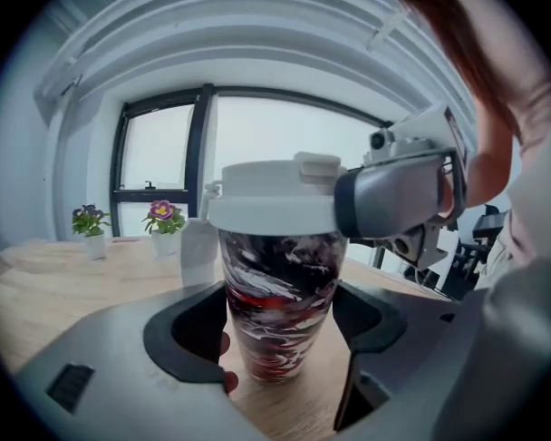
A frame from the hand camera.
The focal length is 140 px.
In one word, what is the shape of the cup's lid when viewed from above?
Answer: Round
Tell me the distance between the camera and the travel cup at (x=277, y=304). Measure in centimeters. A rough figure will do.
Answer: It's about 7 cm away.
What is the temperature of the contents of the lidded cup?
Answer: The temperature of the contents cannot be determined from the photo.
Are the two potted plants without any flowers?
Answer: No, both potted plants bear flowers.
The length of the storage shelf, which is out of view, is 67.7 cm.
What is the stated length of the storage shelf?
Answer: 67.7 cm
